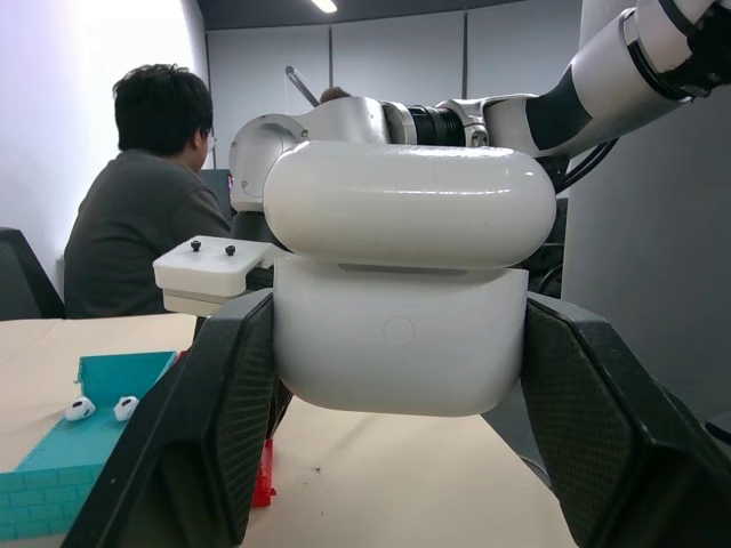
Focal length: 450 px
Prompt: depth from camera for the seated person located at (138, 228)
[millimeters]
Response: 882 millimeters

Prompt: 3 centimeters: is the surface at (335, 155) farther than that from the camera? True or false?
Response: true

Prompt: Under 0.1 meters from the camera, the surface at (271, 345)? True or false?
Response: true

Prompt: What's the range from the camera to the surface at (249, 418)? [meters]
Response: 0.072 meters

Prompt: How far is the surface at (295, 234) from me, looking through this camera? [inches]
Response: 3.0 inches

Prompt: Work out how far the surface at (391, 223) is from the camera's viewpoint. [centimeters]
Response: 7.4 centimeters

